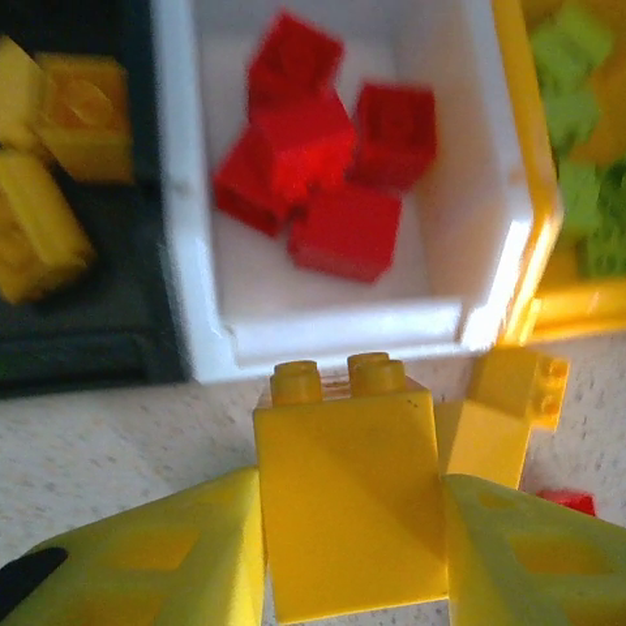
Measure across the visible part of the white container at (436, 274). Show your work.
True size ≈ 11.9 cm
Edge pixels: (165, 192), (521, 164)
Size in pixels = √((521 - 165)² + (192 - 164)²) = 357 px
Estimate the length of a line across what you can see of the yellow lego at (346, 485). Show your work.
True size ≈ 3.1 cm
Edge pixels: (263, 495), (439, 476)
Size in pixels = √((439 - 263)² + (495 - 476)²) = 177 px
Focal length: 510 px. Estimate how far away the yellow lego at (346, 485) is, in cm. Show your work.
Depth = focal length × true size / size in pixels = 510 × 3.1 / 177 = 8.9 cm
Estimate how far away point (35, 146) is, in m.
0.193
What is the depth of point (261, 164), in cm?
19.0
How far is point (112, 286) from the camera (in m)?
0.216
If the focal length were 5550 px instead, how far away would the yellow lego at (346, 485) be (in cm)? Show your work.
Depth = focal length × true size / size in pixels = 5550 × 3.1 / 177 = 97.2 cm
